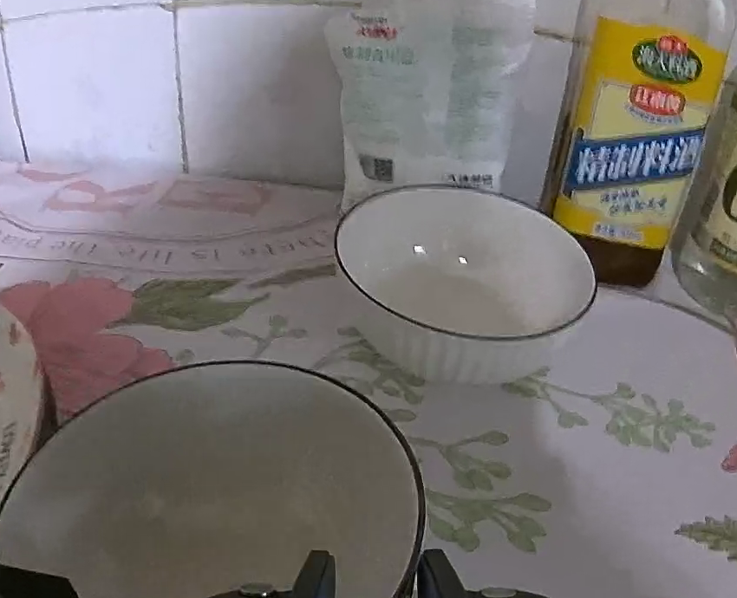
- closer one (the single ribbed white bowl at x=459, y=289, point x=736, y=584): point x=736, y=584
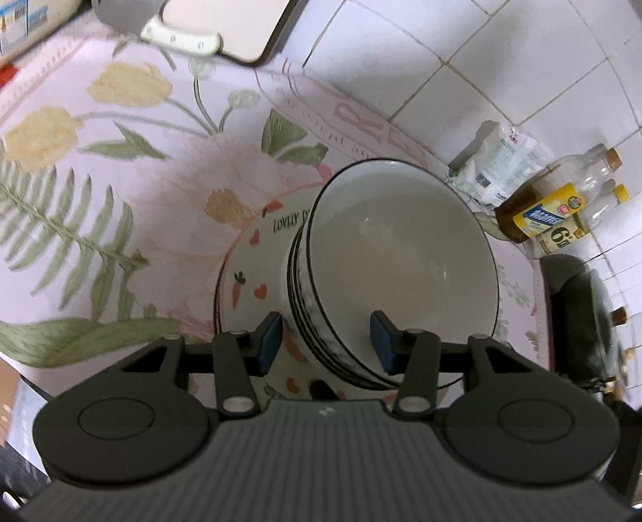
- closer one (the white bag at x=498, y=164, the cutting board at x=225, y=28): cutting board
